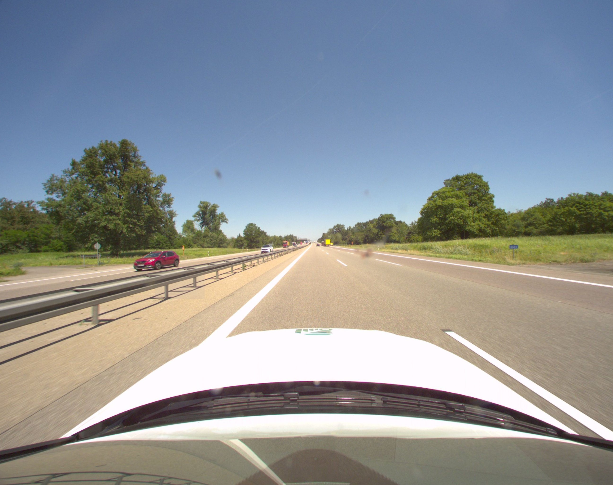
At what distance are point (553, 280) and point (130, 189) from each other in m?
55.8

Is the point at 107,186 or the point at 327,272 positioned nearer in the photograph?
the point at 327,272

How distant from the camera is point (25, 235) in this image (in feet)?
241

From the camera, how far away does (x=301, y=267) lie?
15117 millimetres

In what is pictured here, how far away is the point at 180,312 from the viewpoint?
526cm

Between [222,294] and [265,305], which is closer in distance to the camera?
[265,305]

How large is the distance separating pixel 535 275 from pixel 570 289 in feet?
11.0

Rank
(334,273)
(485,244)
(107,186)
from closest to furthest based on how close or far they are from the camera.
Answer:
(334,273), (485,244), (107,186)

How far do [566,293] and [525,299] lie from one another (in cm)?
206

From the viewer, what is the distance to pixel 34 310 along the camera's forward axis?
3410 mm

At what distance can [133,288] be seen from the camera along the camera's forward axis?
5240mm

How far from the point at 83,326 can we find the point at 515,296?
10.3 metres

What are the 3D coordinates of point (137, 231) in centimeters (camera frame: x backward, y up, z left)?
(-4182, 165, 3161)

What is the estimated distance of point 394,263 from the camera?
55.8 ft

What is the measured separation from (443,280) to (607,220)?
99053mm

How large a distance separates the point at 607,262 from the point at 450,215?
118 feet

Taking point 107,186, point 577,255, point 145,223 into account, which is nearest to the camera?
point 577,255

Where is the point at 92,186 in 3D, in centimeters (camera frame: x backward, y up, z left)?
(-4026, 941, 3828)

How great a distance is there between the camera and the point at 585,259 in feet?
47.8

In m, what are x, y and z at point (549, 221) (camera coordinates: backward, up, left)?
(-77.24, 6.58, -80.53)

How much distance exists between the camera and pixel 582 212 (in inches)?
2731

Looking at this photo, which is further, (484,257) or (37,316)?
(484,257)

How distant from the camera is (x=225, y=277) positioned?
11005 mm
